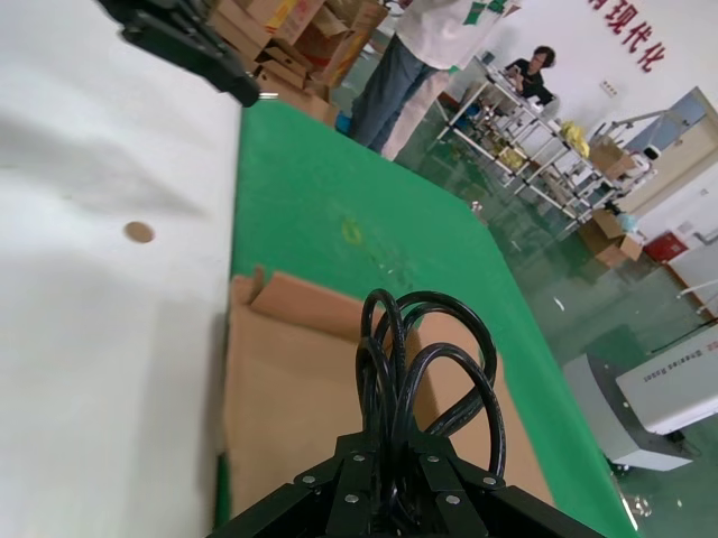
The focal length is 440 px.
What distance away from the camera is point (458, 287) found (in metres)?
0.727

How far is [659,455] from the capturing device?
6.603 feet

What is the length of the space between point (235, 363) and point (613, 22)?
18.988 feet

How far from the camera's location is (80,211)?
388 mm

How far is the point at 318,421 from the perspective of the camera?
391 millimetres

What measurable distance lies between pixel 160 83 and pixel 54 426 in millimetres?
479

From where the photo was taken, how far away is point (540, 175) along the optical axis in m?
5.204

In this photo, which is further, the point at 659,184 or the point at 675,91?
the point at 659,184

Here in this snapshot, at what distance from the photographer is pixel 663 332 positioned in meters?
4.509

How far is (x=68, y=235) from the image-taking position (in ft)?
1.201

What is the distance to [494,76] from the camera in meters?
4.040

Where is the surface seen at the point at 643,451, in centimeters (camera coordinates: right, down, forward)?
(126.0, 80.4, 194.2)

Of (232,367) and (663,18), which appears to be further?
(663,18)

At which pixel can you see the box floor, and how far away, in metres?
(286, 392), 0.388 metres

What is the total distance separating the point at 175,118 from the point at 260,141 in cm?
12.2

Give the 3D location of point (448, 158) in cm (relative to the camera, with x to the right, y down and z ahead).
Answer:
(81.8, -106.8, 414.6)

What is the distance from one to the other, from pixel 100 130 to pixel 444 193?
681mm

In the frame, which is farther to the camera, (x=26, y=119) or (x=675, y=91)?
(x=675, y=91)
